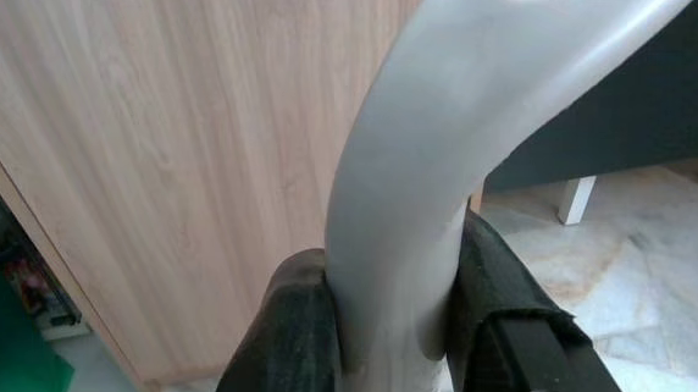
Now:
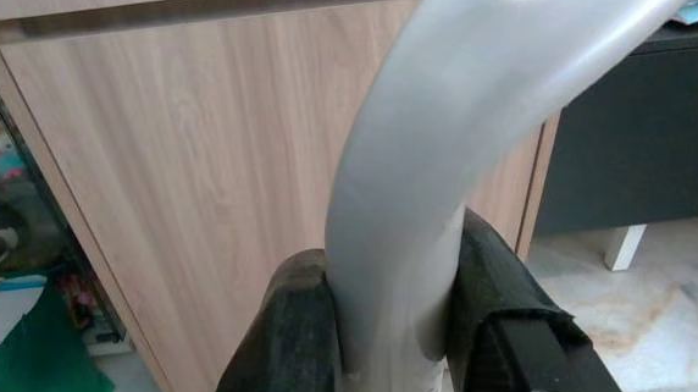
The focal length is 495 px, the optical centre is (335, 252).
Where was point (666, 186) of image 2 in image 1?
[612, 136]
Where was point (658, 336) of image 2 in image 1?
[609, 284]
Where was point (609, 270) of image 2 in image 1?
[562, 224]
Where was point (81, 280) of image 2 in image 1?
[29, 263]
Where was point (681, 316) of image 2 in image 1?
[630, 264]
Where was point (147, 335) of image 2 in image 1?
[100, 312]
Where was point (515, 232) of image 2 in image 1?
hidden
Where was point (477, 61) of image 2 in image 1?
moved
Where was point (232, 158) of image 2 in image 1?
[172, 119]
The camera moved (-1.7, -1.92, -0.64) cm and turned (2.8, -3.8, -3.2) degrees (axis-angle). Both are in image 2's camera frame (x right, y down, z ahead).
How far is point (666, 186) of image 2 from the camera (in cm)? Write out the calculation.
In image 1: (612, 136)
Lens distortion: small
With the camera's turn undone = (612, 136) rotated by (-2.8, 3.8, 3.2) degrees = (660, 174)
Disparity in y = 174 - 186 = -12 px
Pixels from centre = 174 - 252 = -78 px
Depth = (focal length * move down - pixels from centre * move ahead) / disparity = (495 * (-1.92) - (-78) * (-0.64)) / (-12) = (-950.4 - 49.92) / (-12) = -1000.32 / (-12) = 83.4 cm
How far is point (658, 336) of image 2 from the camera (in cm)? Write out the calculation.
In image 1: (609, 284)
Lens distortion: small
With the camera's turn undone = (609, 284) rotated by (-2.8, 3.8, 3.2) degrees = (652, 327)
Disparity in y = 327 - 336 = -9 px, too small to triangulate
Depth by eye ≈ 95.8 cm
